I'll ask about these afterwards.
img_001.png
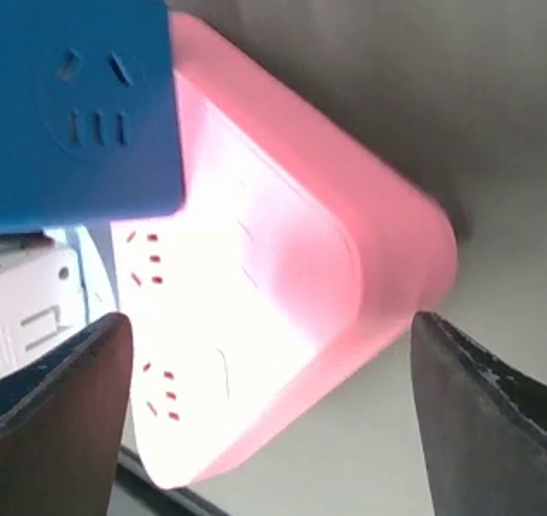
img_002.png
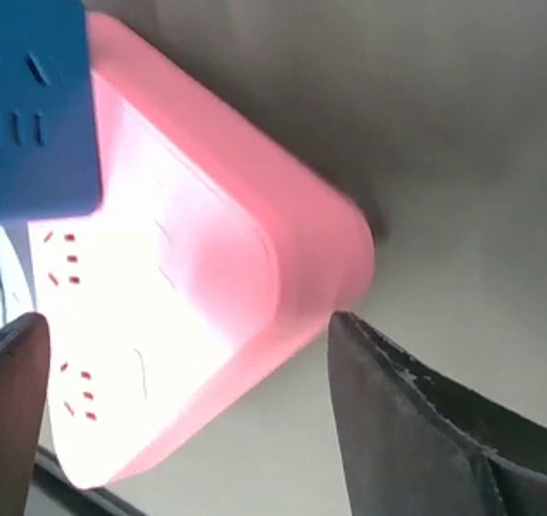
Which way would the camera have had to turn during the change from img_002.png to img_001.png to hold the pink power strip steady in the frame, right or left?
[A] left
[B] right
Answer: [B]
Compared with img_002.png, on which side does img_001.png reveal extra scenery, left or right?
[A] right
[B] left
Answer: [B]
